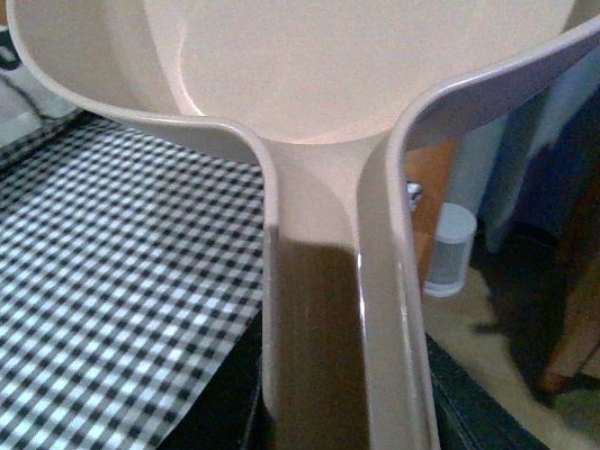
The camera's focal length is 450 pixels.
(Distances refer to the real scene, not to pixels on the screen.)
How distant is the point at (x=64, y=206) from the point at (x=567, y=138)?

96.0 cm.

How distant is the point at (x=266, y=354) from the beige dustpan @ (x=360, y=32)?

14.7 cm.

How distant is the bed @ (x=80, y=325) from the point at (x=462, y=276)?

92.9 cm.

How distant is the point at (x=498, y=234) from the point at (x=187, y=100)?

114.6 cm.

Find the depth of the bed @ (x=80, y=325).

40.3 cm.

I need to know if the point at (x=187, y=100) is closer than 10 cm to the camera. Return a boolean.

False

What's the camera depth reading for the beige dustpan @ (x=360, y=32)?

18.0 cm.

